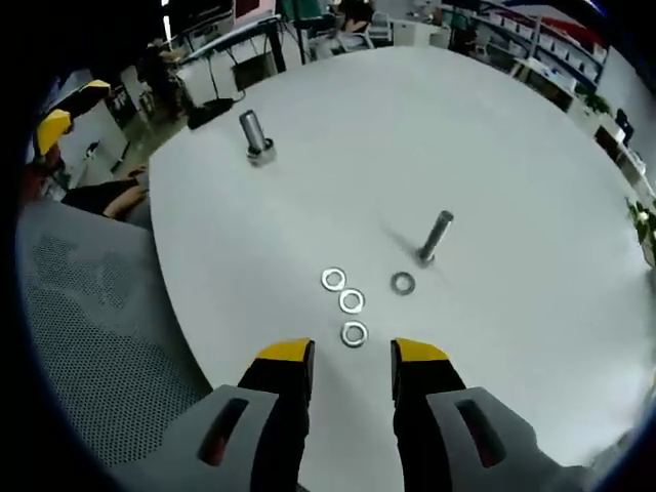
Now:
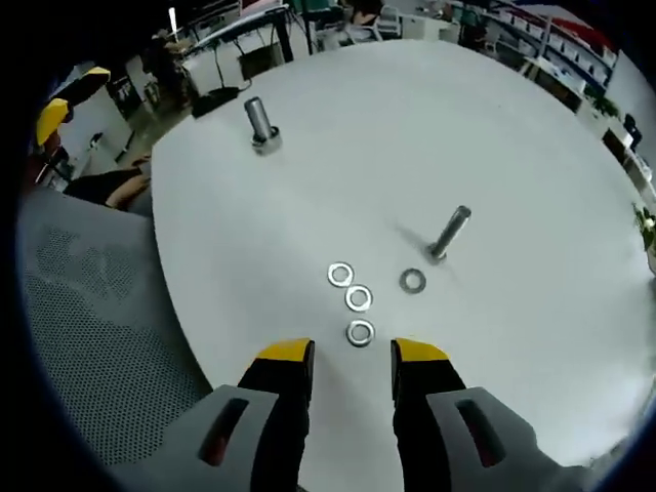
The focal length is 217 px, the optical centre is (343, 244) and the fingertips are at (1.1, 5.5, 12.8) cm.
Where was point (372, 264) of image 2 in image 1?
[364, 269]
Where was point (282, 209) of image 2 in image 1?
[277, 218]
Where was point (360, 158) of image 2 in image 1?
[351, 167]
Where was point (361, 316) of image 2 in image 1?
[354, 317]
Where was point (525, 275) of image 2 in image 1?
[514, 274]
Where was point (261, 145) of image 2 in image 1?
[256, 156]
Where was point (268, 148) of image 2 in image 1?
[262, 159]
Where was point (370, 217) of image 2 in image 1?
[361, 224]
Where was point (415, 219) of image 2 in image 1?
[405, 224]
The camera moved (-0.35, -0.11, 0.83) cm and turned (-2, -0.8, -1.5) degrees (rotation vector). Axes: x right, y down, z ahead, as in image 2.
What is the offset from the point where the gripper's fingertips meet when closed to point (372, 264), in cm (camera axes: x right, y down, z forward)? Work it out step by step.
Same point in image 1: (364, 269)
Lens distortion: small
With the camera's turn undone = (364, 269) rotated by (2, 0.8, 1.5) degrees = (366, 262)
Disparity in x = 366 - 372 = -6 px, too small to triangulate
Estimated depth: about 15.7 cm
Right of the camera = (x - centre x) * depth / focal length = (372 - 343) * 15.7 / 217 = 2.1 cm
Down from the camera = (y - centre y) * depth / focal length = (264 - 244) * 15.7 / 217 = 1.4 cm
Offset = (right, down, depth) - fingertips = (2.1, 1.4, 15.7) - (1.1, 5.5, 12.8) = (1.0, -4.1, 2.9) cm
Between the fingers? no
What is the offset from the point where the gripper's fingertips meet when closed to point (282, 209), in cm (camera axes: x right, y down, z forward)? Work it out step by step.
Same point in image 1: (277, 218)
Lens distortion: small
With the camera's turn undone = (277, 218) rotated by (2, 0.8, 1.5) degrees = (281, 209)
Disparity in x = 281 - 282 = -1 px, too small to triangulate
Estimated depth: about 18.6 cm
Right of the camera: about -5.4 cm
Down from the camera: about -3.1 cm
Offset = (right, down, depth) - fingertips = (-5.4, -3.1, 18.6) - (1.1, 5.5, 12.8) = (-6.5, -8.6, 5.8) cm
Between the fingers? no
